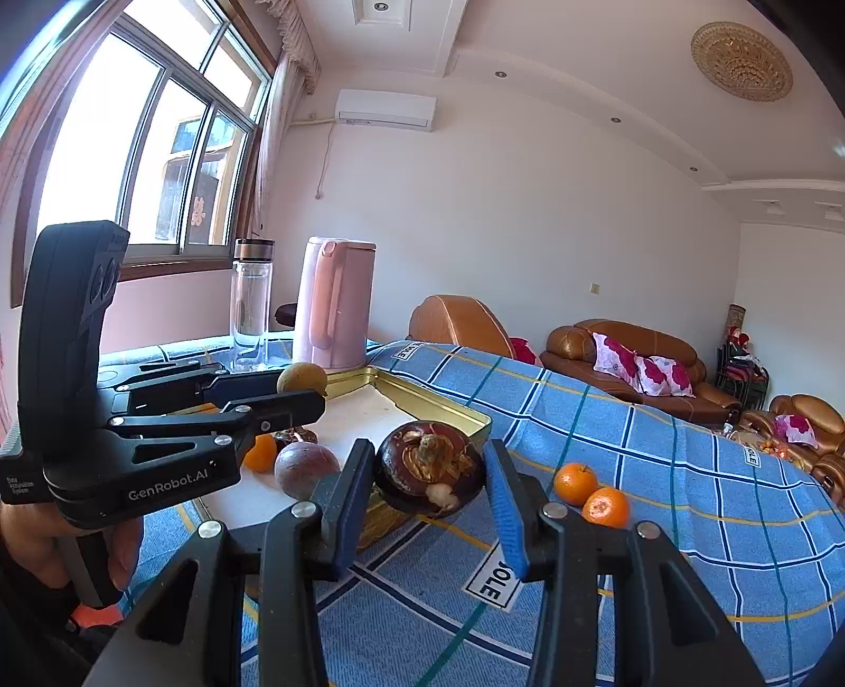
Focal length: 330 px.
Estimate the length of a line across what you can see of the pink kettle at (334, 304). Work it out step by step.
Actual size: about 12.5 cm
Endpoints: (297, 301), (369, 308)
Size in the image = sqrt((369 - 297)^2 + (308 - 301)^2) = 72 px
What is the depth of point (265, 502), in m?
0.22
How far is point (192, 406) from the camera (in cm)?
14.8
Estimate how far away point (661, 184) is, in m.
2.39
